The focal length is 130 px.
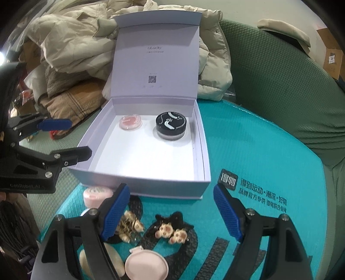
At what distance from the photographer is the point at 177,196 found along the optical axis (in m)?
0.199

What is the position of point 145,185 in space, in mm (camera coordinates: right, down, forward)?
(-36, 51, 176)

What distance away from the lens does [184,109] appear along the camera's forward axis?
326mm

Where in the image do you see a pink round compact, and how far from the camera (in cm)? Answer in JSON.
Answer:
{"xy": [97, 193], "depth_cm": 16.9}

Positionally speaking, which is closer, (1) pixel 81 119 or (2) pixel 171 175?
(2) pixel 171 175

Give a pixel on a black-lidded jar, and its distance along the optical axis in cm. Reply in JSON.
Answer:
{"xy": [171, 126], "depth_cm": 26.9}

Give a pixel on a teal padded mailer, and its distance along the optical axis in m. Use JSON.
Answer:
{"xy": [247, 150], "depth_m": 0.281}

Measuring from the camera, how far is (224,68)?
1.147ft

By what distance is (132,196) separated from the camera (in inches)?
8.05

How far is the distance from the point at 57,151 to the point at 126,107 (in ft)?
0.846

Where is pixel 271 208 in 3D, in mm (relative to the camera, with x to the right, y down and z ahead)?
(199, 118, 188)

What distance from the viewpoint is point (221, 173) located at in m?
0.240

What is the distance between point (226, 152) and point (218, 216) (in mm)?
144

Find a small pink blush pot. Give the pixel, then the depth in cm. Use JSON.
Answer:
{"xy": [131, 122], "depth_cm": 30.6}

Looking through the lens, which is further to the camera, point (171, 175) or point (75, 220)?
point (171, 175)

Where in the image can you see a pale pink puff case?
[146,266]

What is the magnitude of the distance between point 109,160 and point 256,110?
50.4 centimetres

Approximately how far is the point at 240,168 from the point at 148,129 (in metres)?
0.222

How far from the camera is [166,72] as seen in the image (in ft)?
0.928

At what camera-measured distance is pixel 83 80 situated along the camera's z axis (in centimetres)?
33.3

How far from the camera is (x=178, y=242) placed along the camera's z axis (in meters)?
0.133

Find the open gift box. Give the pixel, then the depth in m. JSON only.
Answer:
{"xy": [148, 155], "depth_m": 0.259}

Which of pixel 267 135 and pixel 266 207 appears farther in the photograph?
pixel 267 135
